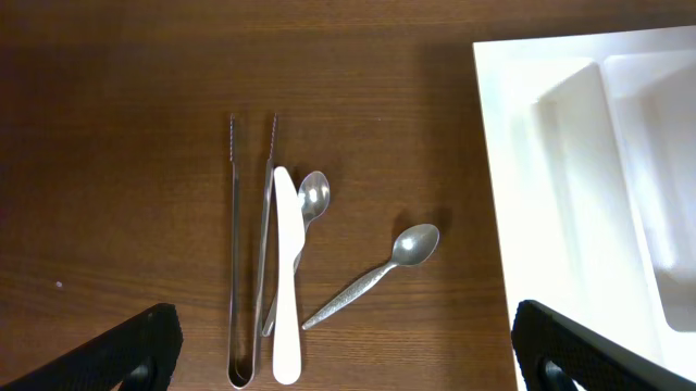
Query: Coming at the white knife at (x=285, y=284) from the side nearest the gripper: is that from the left or right in the image?
Result: right
Query: Would a small leftward step of the gripper, as seen by the wrist camera, shrink its side-to-side gap to the white knife at (x=285, y=284)?
Result: yes
